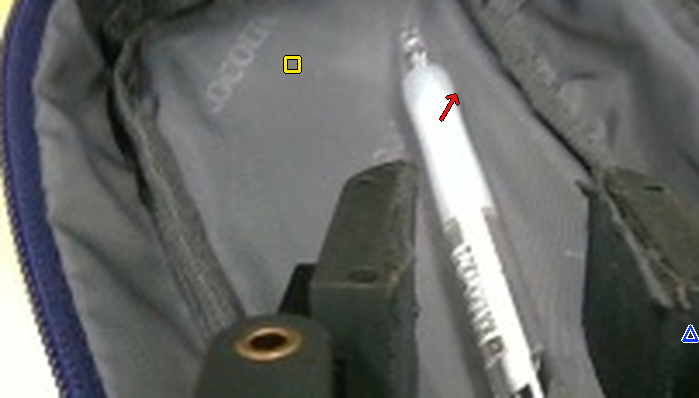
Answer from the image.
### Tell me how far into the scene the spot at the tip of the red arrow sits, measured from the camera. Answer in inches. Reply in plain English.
7.0 inches, roughly.

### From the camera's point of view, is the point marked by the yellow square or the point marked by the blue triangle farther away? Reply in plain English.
The point marked by the yellow square sits farther back.

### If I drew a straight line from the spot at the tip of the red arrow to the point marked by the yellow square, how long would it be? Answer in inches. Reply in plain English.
Looks like 1.5 inches.

